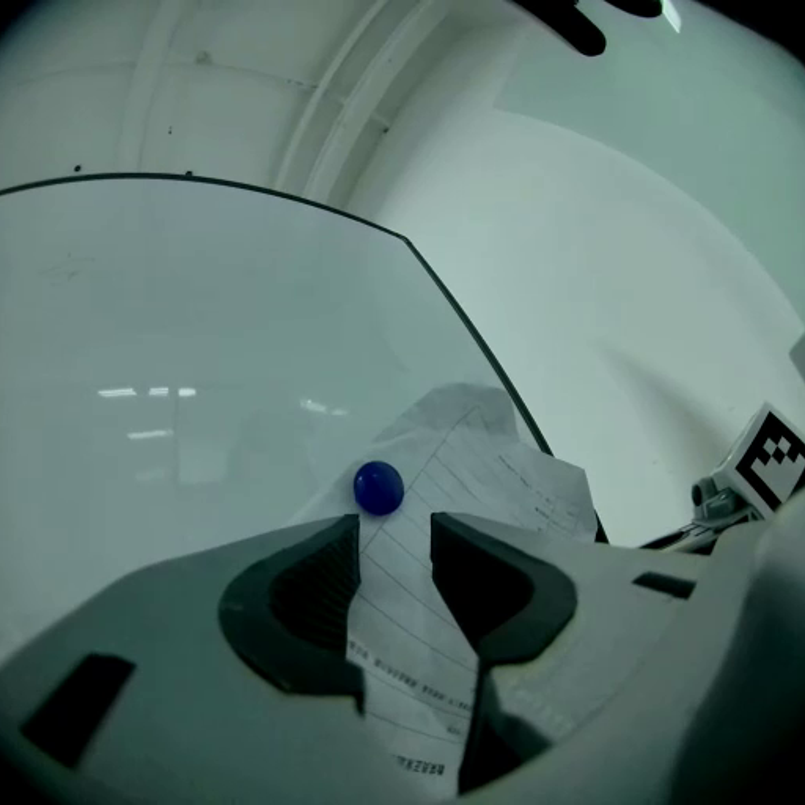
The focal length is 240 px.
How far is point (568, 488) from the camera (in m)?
0.191
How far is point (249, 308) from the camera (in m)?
0.148
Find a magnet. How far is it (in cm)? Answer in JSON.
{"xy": [379, 488], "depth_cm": 11.9}
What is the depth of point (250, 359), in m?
0.130
